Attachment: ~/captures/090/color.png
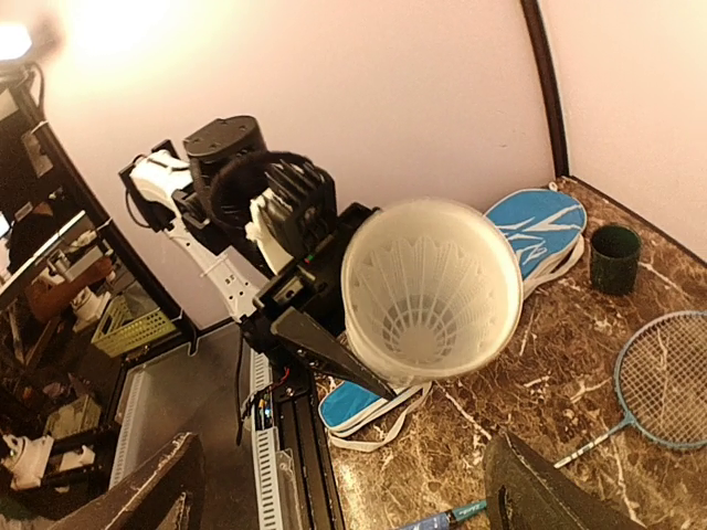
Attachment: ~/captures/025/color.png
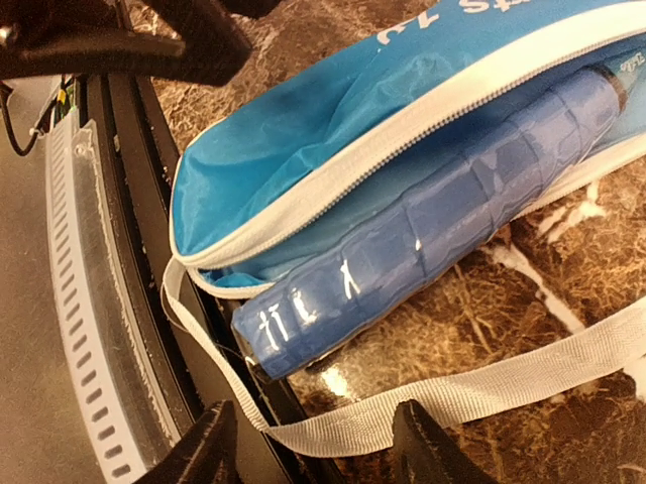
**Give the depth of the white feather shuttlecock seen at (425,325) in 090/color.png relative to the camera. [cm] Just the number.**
14.0

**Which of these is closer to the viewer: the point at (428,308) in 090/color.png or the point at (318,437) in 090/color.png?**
point at (428,308) in 090/color.png

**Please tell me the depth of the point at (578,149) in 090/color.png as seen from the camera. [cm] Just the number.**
75.1

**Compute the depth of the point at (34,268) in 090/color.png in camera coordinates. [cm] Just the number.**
69.3

